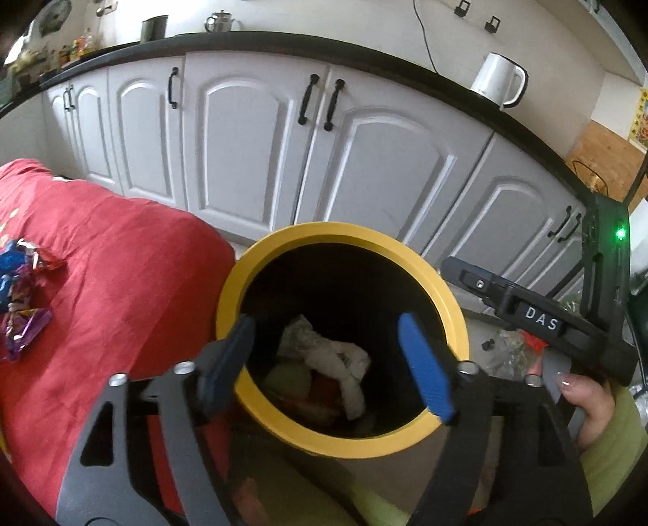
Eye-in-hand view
Q: If I'm looking through this camera, how far away is the yellow-rimmed black trash bin at column 251, row 275 (centimeters)? Just the number.
A: 24.7
Q: Distance of the white kettle at column 498, row 81 from the lens (centimeters)? Just the number.
A: 53.3
Q: Which is farther from the spot the photo was taken from, the surface at column 174, row 82 or the surface at column 412, row 83?
A: surface at column 174, row 82
Q: From where this photo was taken, how far away is the surface at column 377, row 263 (centimeters)? Just the number.
A: 32.9
Q: For my depth test, please say which of the surface at column 340, row 266 and the surface at column 315, row 136 is the farther object.
A: surface at column 315, row 136
